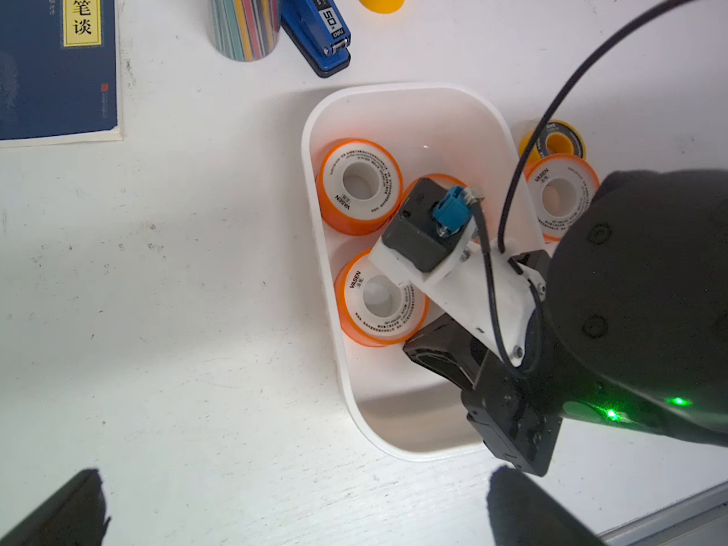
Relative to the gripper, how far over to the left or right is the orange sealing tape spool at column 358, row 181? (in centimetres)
right: 4.1 cm
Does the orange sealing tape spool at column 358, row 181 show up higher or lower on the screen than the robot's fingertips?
higher
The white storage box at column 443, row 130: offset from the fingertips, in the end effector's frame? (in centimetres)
right: 11.7 cm, then up: 3.8 cm, then forward: 29.0 cm
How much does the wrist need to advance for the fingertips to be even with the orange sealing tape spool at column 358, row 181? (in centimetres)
25.4 cm
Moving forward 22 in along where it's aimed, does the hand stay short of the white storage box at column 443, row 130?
nope
